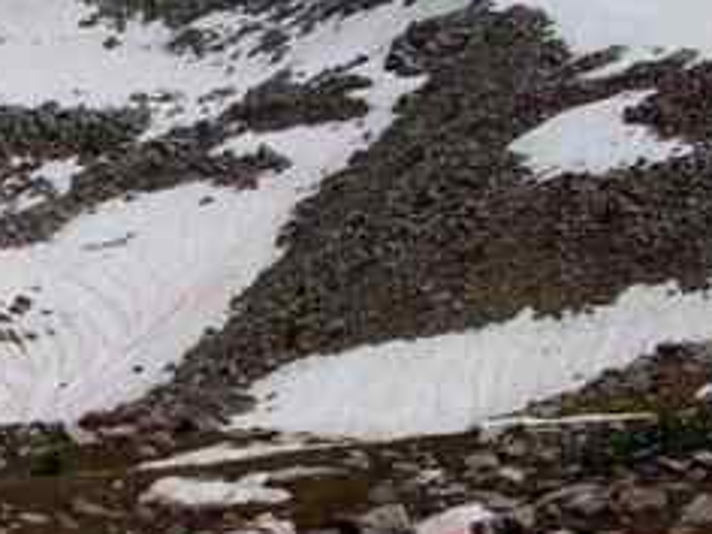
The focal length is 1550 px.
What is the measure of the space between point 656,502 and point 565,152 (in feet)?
199

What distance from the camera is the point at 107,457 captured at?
108ft

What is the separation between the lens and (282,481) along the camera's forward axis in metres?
25.7

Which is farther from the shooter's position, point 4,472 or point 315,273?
point 315,273

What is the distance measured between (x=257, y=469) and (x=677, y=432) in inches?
297

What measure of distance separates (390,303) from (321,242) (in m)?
10.8

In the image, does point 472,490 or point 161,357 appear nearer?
point 472,490

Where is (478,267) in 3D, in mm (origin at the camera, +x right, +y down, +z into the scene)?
(5344, -21, 69302)

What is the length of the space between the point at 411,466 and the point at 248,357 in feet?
132

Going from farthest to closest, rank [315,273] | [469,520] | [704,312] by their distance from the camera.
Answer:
[315,273] > [704,312] > [469,520]

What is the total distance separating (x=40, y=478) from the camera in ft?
90.2

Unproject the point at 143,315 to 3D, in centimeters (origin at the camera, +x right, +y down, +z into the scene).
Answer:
(-1046, 238, 7572)

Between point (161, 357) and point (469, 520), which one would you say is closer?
point (469, 520)

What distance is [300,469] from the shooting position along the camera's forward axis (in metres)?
27.2

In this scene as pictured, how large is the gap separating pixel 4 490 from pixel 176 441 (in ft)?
35.6

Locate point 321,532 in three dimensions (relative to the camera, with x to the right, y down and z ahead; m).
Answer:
(-0.49, 3.57, 21.13)

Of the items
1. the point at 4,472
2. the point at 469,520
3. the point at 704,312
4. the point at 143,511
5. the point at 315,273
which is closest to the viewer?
the point at 469,520

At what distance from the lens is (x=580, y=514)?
1993 cm

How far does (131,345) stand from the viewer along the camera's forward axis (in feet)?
237

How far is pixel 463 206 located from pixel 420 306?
998 centimetres

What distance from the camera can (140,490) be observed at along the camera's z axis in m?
25.3

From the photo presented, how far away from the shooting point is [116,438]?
35870 mm

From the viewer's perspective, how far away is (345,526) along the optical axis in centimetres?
2098
